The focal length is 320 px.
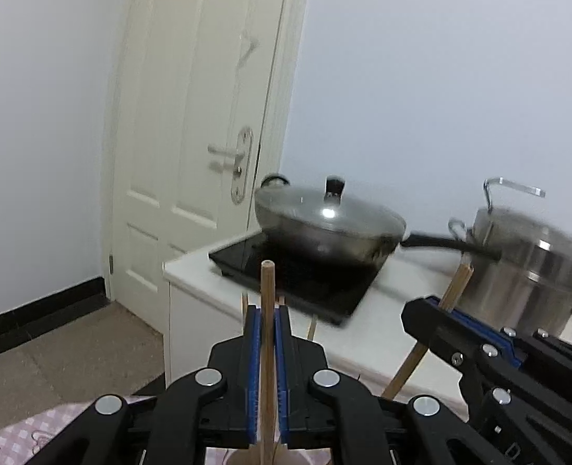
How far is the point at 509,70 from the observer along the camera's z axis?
592mm

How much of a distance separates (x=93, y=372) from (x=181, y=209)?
805mm

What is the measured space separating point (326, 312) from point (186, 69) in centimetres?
101.3

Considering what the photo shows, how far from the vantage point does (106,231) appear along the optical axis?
1.492m

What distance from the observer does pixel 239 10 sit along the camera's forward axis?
35.07 inches

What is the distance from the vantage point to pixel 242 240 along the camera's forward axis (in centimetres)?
66.3

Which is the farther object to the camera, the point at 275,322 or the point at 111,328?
the point at 111,328

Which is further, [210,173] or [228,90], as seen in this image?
[210,173]

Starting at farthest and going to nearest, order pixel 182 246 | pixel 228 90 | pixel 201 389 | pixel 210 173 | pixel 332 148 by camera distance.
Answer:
pixel 182 246 > pixel 210 173 > pixel 228 90 > pixel 332 148 > pixel 201 389

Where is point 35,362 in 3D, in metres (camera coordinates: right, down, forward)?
(-1.095, 0.576, 1.014)

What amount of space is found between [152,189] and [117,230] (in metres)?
0.377

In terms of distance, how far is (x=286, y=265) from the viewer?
0.595 m

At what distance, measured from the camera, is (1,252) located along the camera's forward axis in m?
1.018

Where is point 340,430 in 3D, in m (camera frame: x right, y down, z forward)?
(0.012, 0.043, 0.061)

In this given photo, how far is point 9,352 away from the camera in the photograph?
3.267 ft

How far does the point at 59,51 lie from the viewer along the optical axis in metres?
0.978

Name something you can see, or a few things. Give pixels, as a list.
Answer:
- chopstick (266, 356)

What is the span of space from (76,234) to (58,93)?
0.708 m
